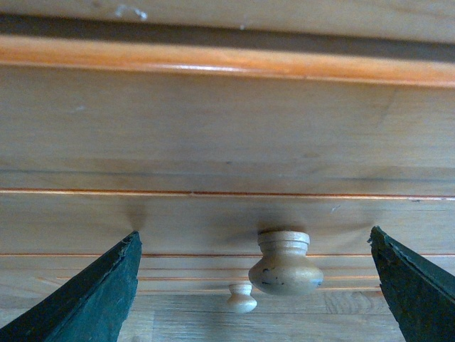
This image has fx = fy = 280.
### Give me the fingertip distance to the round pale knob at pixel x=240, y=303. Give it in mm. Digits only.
145

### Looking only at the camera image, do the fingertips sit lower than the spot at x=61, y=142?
yes

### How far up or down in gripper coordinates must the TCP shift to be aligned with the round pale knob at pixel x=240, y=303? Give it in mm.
down 129

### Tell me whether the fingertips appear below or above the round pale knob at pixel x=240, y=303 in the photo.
above

